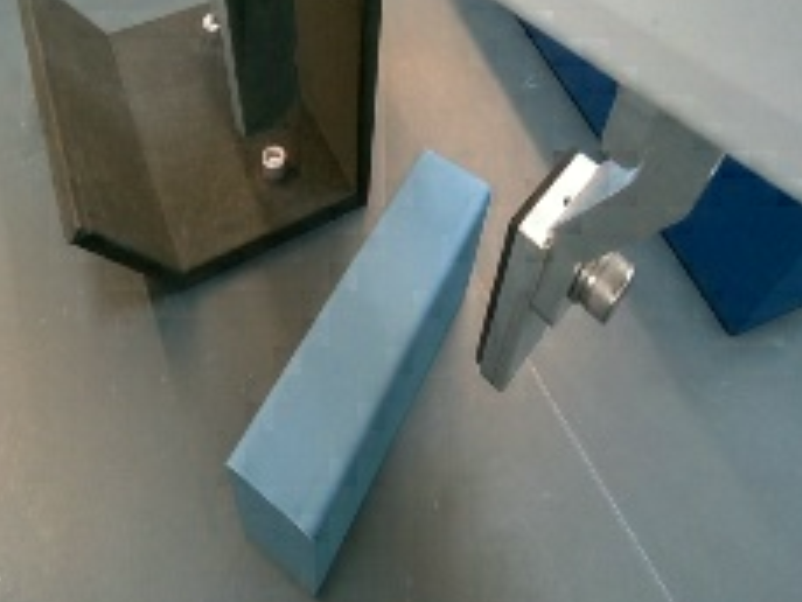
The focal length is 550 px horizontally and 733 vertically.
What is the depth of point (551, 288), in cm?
11.2
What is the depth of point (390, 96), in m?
0.251
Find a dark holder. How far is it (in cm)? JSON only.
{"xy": [155, 155], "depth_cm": 22.0}
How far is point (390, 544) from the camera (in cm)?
16.2
